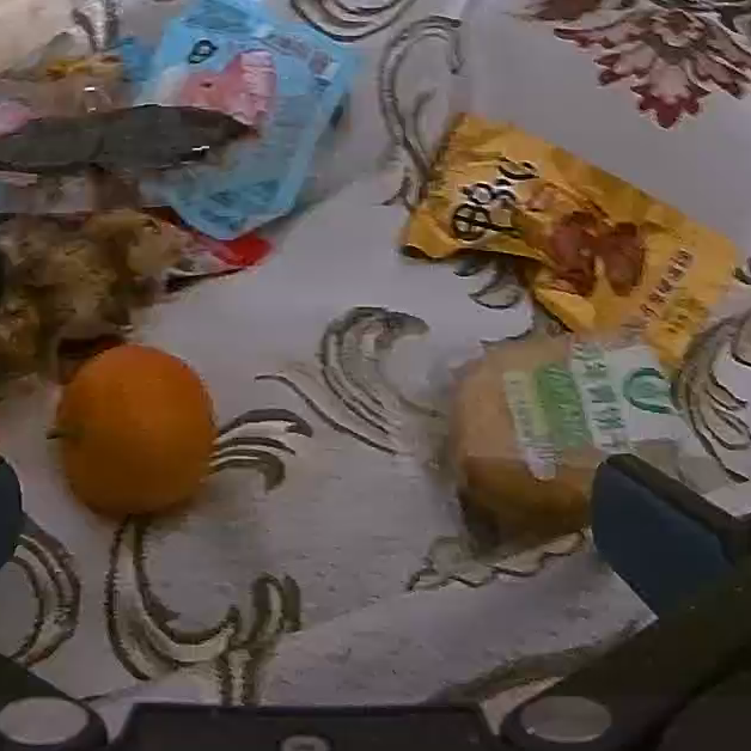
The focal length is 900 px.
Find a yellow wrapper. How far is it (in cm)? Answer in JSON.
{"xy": [617, 257], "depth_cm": 26.6}
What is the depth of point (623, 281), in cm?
26.1
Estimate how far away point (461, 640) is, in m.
0.138
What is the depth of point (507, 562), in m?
0.149
